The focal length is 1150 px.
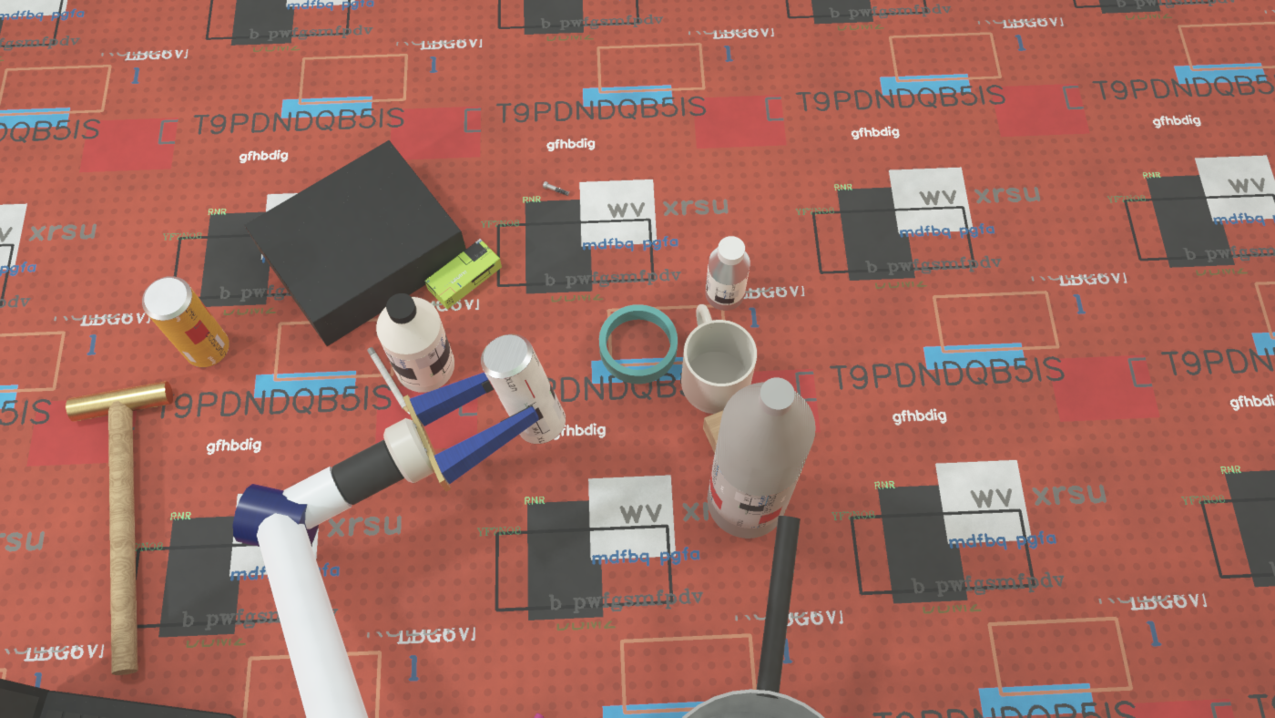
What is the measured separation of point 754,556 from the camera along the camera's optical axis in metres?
1.261

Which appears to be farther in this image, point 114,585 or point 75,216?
point 75,216

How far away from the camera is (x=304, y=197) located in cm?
137.2

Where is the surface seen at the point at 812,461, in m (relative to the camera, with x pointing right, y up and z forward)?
(0.198, -0.116, 1.306)

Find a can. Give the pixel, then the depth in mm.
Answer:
[186, 321], 1252 mm

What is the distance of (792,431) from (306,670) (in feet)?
1.525

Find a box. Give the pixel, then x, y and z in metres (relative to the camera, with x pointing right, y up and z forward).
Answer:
(356, 241), at (-0.328, 0.138, 1.348)

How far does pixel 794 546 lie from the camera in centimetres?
112.6

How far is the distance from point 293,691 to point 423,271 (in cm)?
49.1

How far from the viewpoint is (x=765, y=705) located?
3.761 feet

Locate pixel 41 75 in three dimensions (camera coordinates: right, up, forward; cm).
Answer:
(-78.8, 37.5, 152.6)

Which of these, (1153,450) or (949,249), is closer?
(1153,450)

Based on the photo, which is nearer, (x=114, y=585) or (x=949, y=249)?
(x=114, y=585)

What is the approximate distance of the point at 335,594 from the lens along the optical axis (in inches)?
48.99

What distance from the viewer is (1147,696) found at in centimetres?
120.1

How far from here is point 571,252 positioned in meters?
1.416

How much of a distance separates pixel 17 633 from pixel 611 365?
697 millimetres

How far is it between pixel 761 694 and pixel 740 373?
0.394 meters

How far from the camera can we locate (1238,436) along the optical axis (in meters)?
1.318
